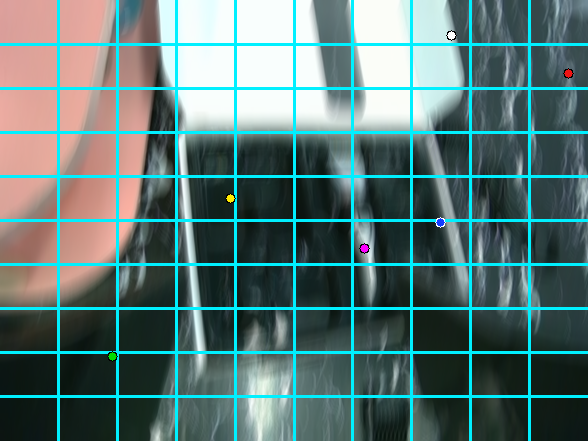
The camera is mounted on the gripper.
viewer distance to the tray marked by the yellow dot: 36.7 centimetres.
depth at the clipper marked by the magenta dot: 35.5 centimetres.
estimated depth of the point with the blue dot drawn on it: 38.0 centimetres.
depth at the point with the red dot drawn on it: 59.2 centimetres.
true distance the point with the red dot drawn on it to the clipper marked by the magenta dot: 53.2 centimetres.
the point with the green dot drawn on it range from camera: 8.8 centimetres.
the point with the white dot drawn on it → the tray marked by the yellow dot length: 28.3 centimetres.
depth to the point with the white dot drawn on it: 36.5 centimetres.
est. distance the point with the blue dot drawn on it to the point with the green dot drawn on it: 35.6 centimetres.
